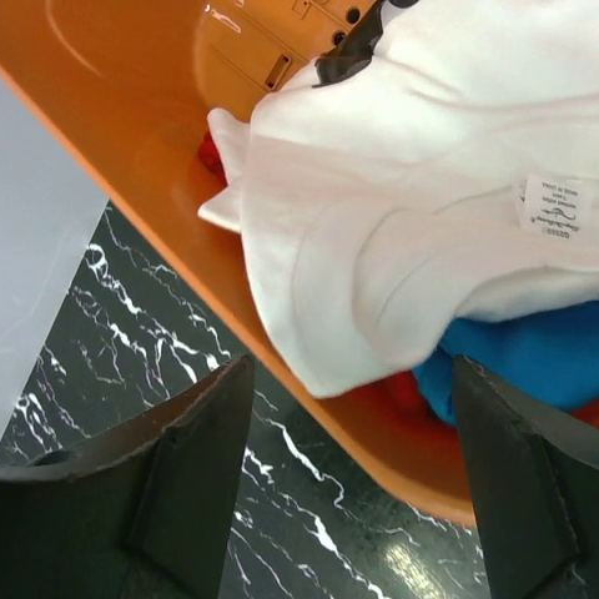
Q1. whats the distance to the bright blue cloth @ (x=569, y=356) from the gripper fingers
a) 6.7cm
b) 4.6cm
A1. a

Q2. whats the distance to the white cloth @ (x=370, y=202) from the gripper fingers
a) 1.3cm
b) 2.9cm
c) 6.3cm
A2. c

